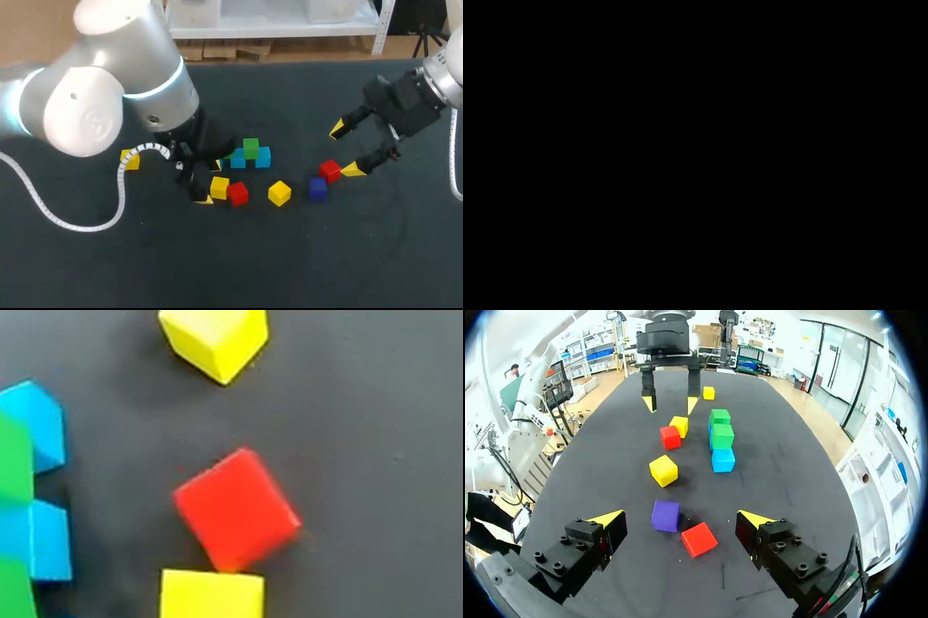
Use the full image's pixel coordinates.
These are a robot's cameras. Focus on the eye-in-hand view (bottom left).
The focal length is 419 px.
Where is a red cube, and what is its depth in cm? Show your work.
Position in the image: (239, 509)
Edge pixels: (210, 468), (265, 556)
Span in the image = sqrt((265 - 210)^2 + (556 - 468)^2) = 104 px
True span ≈ 3.3 cm
Distance = focal length * true span / span in the image = 419 * 3.3 / 104 = 13.3 cm
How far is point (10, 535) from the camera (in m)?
0.135
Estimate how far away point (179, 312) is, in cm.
15.2
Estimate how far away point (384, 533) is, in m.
0.156
